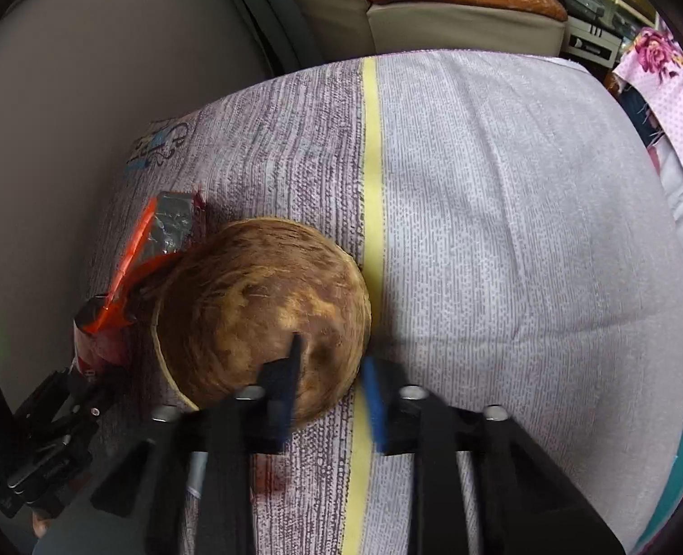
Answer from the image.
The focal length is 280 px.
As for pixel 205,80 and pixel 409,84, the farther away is pixel 205,80.
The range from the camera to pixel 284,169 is 16.7cm.
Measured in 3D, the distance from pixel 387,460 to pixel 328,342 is 6.6cm.
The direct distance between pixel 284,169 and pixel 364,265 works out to 8.4cm.
